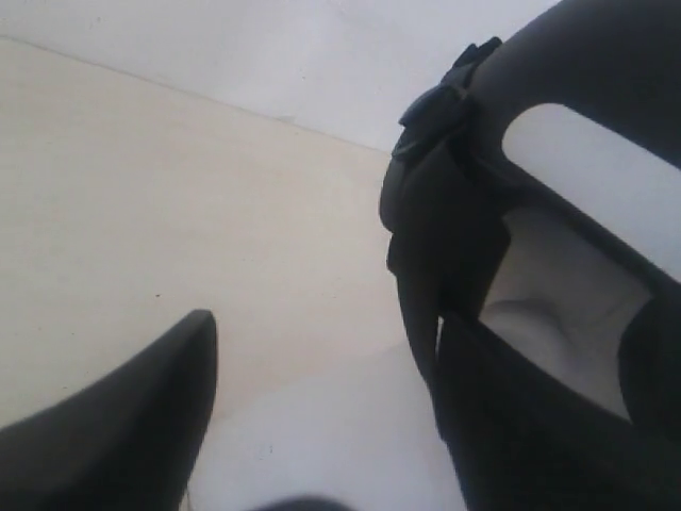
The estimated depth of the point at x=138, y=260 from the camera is 0.421m.
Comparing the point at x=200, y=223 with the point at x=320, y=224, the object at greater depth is the point at x=320, y=224.
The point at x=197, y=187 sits 0.509m from the camera.
